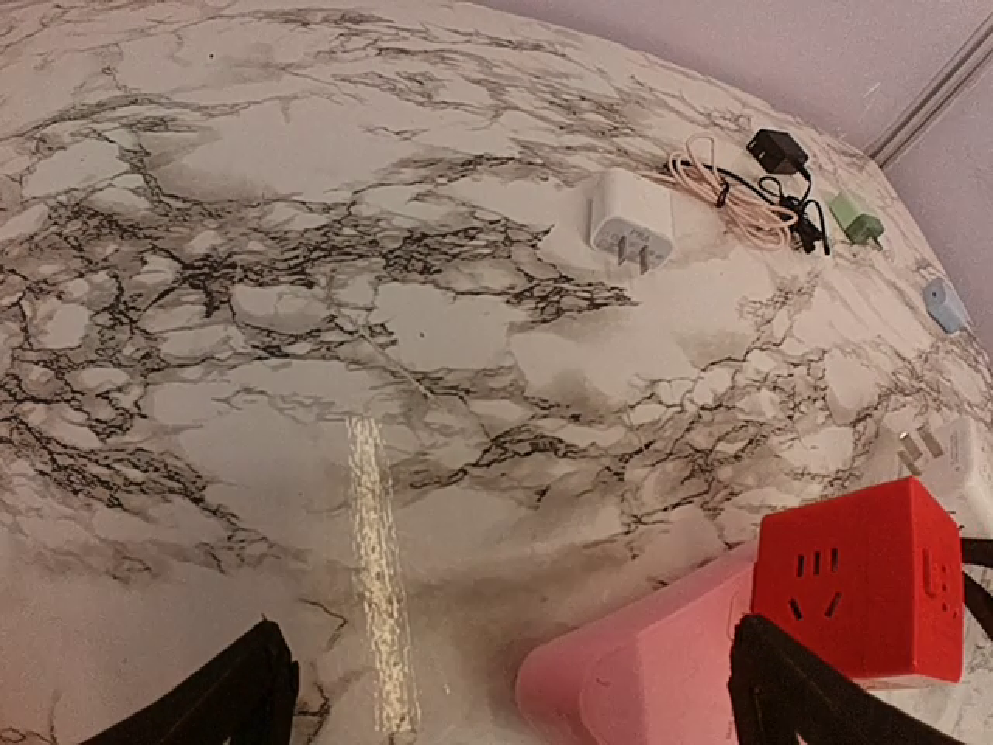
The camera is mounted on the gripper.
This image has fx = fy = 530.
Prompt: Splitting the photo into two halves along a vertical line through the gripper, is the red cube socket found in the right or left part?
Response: right

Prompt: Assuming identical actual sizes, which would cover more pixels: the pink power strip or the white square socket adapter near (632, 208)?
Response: the pink power strip

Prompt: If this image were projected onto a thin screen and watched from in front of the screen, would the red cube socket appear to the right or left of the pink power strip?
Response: right

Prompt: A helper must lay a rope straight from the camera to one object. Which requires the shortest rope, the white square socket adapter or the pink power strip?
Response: the pink power strip

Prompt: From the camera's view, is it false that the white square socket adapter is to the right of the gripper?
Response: no

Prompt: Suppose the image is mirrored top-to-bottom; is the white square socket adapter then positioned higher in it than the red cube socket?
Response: no

